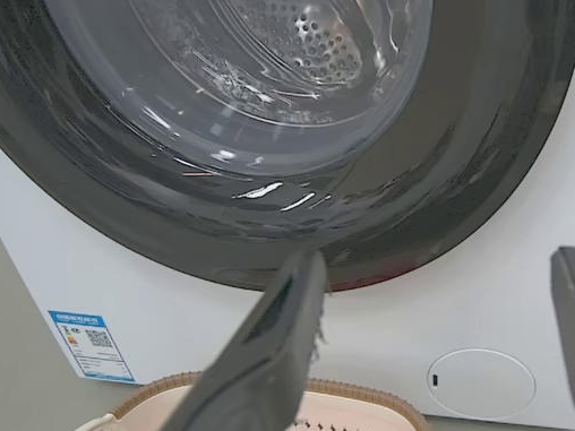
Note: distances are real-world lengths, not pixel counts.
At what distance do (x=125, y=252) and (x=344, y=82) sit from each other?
0.935 feet

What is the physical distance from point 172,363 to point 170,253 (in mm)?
191

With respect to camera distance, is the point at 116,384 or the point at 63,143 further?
the point at 116,384

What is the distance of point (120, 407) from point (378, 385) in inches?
9.85

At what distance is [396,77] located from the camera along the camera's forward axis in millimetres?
422

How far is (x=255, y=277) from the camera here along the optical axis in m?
0.51

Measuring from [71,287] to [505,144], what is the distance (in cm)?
47.9

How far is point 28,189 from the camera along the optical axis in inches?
23.37

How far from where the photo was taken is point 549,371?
53.4 cm

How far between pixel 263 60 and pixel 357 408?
1.038ft

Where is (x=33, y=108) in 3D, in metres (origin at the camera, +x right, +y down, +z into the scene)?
(-0.206, -0.090, 0.527)

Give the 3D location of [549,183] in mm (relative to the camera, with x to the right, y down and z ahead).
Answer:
(212, -27, 423)

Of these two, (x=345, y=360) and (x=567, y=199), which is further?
(x=345, y=360)

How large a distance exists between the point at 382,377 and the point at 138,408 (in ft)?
0.78

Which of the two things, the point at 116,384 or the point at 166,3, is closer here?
the point at 166,3

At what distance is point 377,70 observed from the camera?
0.44m

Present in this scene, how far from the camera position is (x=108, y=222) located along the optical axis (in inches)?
21.43

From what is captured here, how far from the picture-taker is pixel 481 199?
1.350 ft

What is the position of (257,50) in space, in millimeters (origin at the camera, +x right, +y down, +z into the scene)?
(-23, -136, 477)

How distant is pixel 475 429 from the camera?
2.001 feet

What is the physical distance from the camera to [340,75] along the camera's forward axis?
45.9cm
